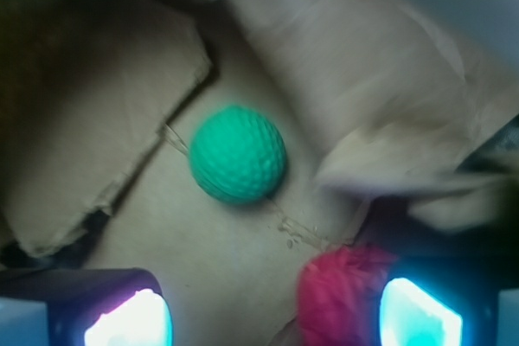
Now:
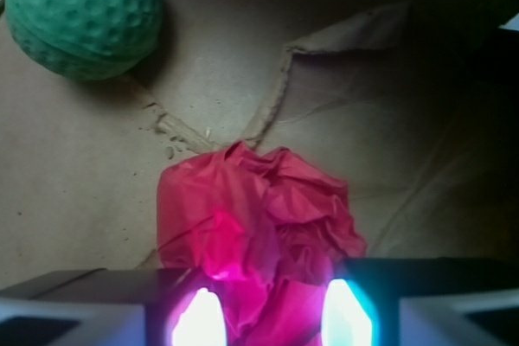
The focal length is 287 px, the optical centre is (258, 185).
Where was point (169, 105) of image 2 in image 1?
[287, 211]
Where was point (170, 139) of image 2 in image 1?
[290, 234]
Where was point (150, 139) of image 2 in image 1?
[275, 234]
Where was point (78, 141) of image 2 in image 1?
[227, 236]
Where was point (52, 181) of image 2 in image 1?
[210, 263]
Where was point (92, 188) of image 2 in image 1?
[237, 268]
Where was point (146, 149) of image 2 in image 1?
[273, 241]
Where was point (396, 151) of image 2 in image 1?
[457, 239]
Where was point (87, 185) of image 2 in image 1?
[234, 266]
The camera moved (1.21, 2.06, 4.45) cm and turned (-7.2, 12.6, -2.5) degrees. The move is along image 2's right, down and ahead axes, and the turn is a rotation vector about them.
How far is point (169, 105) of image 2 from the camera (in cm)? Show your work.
In image 1: (287, 211)
Lens distortion: small
With the camera's turn undone = (287, 211) rotated by (7.2, -12.6, 2.5) degrees = (223, 175)
Shift in y = 175 − 105 = 70 px
Pixels from centre = 175 − 185 = -10 px
Depth = (focal length × move down − pixels from centre × move ahead) ÷ shift = (287 × 2.06 − (-10) × 4.45) ÷ 70 = (591.22 − (-44.5)) ÷ 70 = 635.72 ÷ 70 = 9.1 cm
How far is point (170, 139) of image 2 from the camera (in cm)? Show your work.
In image 1: (290, 234)
Lens distortion: small
With the camera's turn undone = (290, 234) rotated by (7.2, -12.6, 2.5) degrees = (225, 197)
Shift in y = 197 − 139 = 58 px
Pixels from centre = 197 − 185 = 12 px
Depth = (focal length × move down − pixels from centre × move ahead) ÷ shift = (287 × 2.06 − 12 × 4.45) ÷ 58 = (591.22 − 53.4) ÷ 58 = 537.82 ÷ 58 = 9.3 cm
